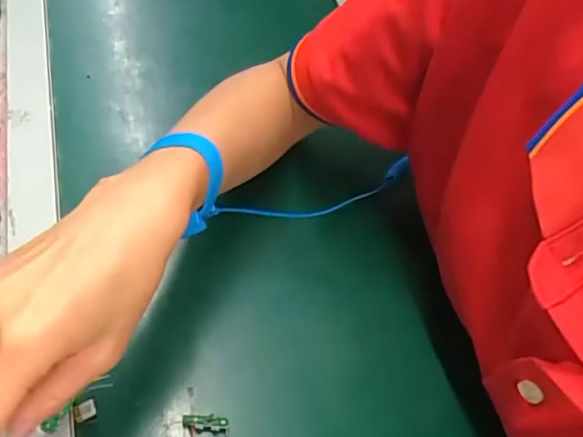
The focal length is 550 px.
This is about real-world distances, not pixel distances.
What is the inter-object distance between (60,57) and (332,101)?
0.273 m

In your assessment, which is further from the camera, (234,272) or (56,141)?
(56,141)

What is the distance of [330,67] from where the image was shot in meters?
0.358

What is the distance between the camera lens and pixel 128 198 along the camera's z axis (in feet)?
0.834

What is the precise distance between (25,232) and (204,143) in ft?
0.598

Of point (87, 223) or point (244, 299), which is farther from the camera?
point (244, 299)

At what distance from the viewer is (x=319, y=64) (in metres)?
0.365

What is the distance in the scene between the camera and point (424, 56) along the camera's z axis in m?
0.325

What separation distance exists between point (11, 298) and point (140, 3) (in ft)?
1.393

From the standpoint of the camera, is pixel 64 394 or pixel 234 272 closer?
pixel 64 394

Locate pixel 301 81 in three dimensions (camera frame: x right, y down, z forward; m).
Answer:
(0.004, -0.092, 0.375)

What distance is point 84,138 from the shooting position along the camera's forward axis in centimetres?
45.7

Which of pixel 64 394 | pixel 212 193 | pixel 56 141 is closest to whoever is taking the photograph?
pixel 64 394

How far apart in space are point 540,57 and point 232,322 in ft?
0.794

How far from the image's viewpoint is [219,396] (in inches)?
14.20

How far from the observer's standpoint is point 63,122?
0.451 metres

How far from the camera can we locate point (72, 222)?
0.793ft

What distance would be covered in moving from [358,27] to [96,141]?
244 mm

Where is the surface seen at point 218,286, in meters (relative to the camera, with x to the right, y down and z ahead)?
(-0.055, 0.049, 0.398)

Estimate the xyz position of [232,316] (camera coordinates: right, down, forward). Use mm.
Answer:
(-44, 70, 394)

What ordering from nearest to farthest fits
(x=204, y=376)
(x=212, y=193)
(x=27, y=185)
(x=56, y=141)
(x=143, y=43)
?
(x=212, y=193)
(x=204, y=376)
(x=27, y=185)
(x=56, y=141)
(x=143, y=43)

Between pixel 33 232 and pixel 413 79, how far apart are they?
0.940 feet

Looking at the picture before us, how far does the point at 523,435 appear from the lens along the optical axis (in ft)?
1.042
